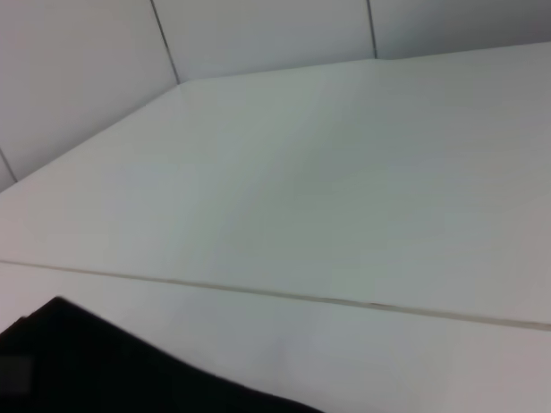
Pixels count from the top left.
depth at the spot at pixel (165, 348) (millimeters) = 371
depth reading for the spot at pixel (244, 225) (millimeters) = 499
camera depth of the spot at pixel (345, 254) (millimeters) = 417
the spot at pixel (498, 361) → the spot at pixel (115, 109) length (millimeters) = 798
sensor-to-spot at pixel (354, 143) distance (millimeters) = 604
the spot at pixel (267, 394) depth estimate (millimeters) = 310
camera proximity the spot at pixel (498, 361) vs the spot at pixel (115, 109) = spot at pixel (498, 361)
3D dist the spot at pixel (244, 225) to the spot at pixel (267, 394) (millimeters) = 210
